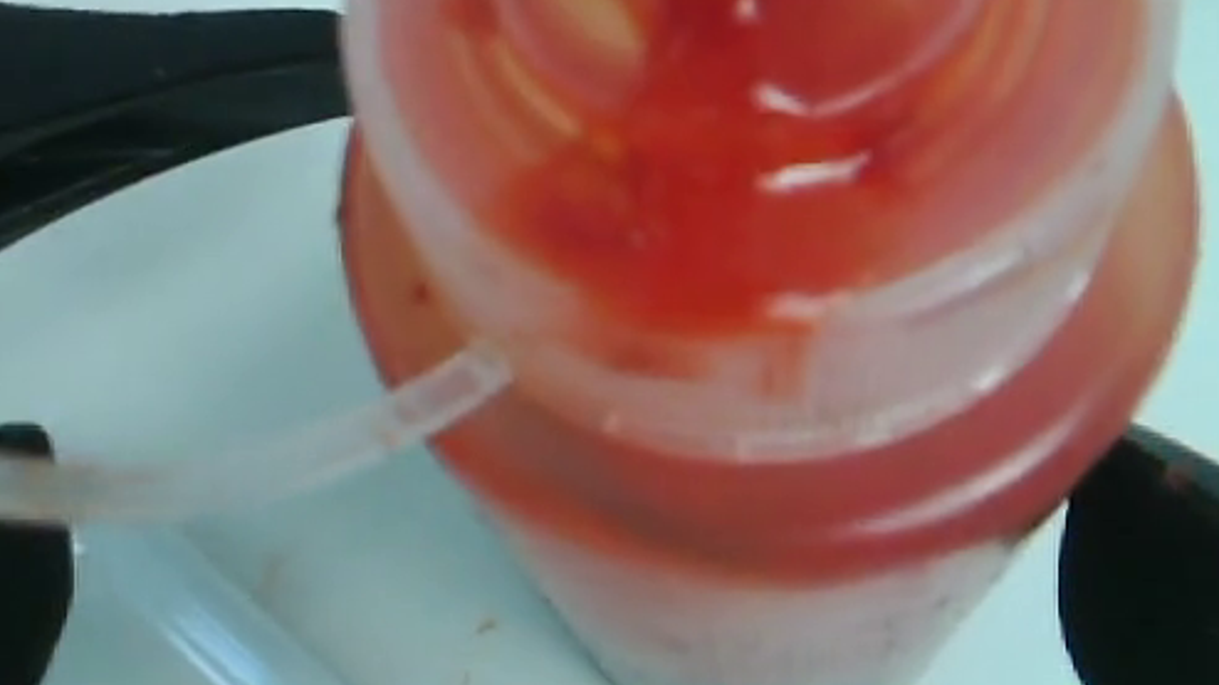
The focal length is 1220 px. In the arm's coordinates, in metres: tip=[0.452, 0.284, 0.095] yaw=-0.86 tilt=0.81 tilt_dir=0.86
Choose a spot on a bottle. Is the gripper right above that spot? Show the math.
Bottle: pixel (790, 431)
Spot straight below the gripper: (559, 576)
Gap right in the image ~ 0.020 m
Gap up in the image ~ 0.002 m
Image right, in the arm's axes = (cos(yaw), sin(yaw)) = (cos(-0.86), sin(-0.86)) = (0.652, -0.758)
Image up, in the arm's axes = (-sin(yaw), cos(yaw)) = (0.758, 0.652)
Move = gap right * image right + gap up * image up = 0.020 * (0.652, -0.758) + 0.002 * (0.758, 0.652) = (0.015, -0.014) m
Target = tip + move = (0.452, 0.284) + (0.015, -0.014) = (0.467, 0.270) m
Distance to move = sqrt(0.015**2 + (-0.014)**2) = 0.021 m
Lined up (within 0.02 m)? 0.021 >= 0.02, so no
